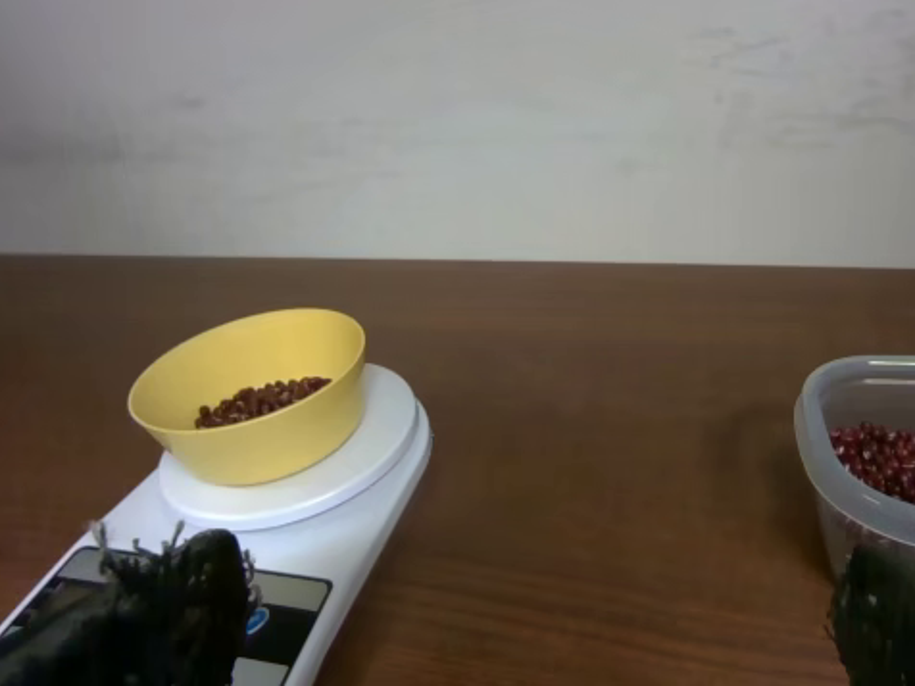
<question>How deep is the bowl at pixel (277,346) relative to the fingertips, in the gripper's pointing direction?</question>
<answer>Approx. 27.3 centimeters</answer>
<question>Would the scale at pixel (312,521) remain out ahead of the end effector after it moves 7.6 centimeters forward?</question>
<answer>Yes</answer>
<question>how far is the scale at pixel (312,521) off the gripper centerline, left or right?</question>
<answer>Left 11.9 centimeters</answer>
<question>how far left-right is the bowl at pixel (277,346) relative to the hand</question>
<answer>Left 16.8 centimeters</answer>
